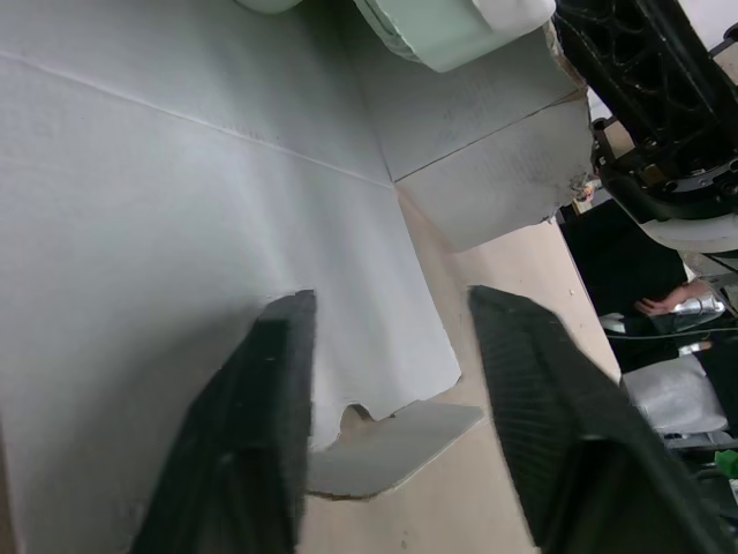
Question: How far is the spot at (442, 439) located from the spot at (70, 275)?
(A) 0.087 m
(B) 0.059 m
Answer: A

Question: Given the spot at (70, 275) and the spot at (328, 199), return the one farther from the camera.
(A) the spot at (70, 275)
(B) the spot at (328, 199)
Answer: B

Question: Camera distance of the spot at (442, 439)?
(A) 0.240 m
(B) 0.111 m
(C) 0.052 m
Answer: B

